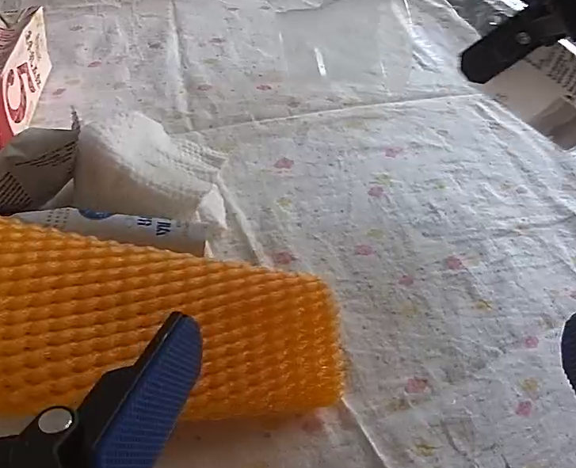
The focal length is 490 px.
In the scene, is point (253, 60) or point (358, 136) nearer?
point (358, 136)

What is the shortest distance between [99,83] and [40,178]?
12.6 cm

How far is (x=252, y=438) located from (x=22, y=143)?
0.504 feet

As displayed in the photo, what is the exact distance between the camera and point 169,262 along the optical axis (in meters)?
0.176

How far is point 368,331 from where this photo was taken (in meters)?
0.217

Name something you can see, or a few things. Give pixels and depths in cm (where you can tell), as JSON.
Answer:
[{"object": "red-and-white carton", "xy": [9, 73], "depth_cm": 23.0}, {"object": "white flowered cloth", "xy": [421, 223], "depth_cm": 26.2}, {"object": "orange foam net", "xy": [127, 318]}, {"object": "clear plastic bag", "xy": [349, 33]}, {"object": "white tissue", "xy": [143, 160], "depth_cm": 22.7}]

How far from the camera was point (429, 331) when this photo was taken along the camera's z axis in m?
0.220

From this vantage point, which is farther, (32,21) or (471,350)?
(32,21)

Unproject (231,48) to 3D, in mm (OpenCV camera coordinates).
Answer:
(-46, -137, 348)

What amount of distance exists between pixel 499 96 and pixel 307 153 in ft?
0.383

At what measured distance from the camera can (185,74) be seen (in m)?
0.320

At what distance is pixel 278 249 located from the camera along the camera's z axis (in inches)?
9.47

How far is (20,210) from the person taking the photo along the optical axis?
0.671 ft

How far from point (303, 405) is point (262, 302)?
42 mm

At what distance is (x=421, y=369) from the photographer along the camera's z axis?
207 mm

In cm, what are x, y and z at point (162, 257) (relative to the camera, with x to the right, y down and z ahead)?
(-4.7, 0.9, 17.6)

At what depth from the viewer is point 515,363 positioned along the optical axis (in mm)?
211

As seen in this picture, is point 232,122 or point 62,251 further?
point 232,122
